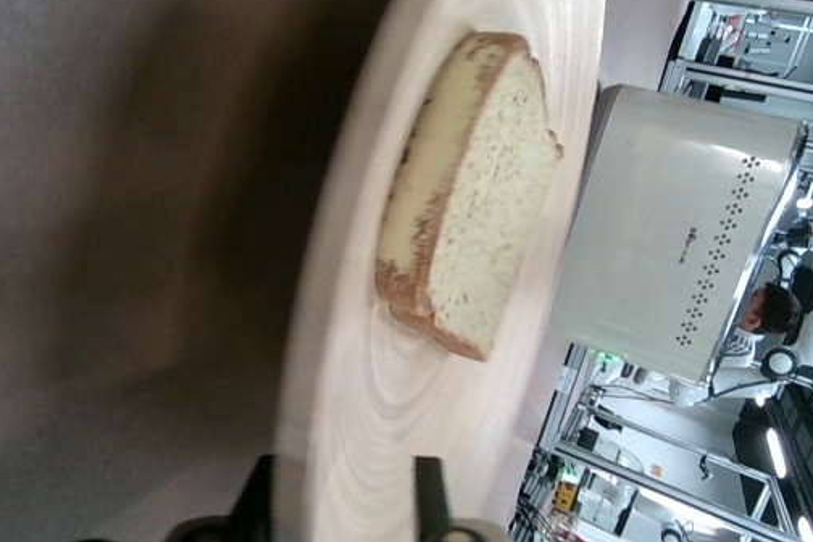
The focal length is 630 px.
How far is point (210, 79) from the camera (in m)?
0.14
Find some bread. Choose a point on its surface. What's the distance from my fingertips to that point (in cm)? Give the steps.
Where the fingertips would meet: pixel (349, 515), depth ≈ 16.4 cm
Bread: pixel (483, 152), depth ≈ 17.7 cm
Forward = object depth - fingertip depth = 17.7 - 16.4 = 1.3 cm
Right of the fingertips ≈ 3.7 cm
Down from the fingertips ≈ -9.8 cm
Distance = √(forward² + right² + down²) = √(1.3² + 3.7² + (-9.8)²) = 10.6 cm
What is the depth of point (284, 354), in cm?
20.2
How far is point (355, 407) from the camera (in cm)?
19.3
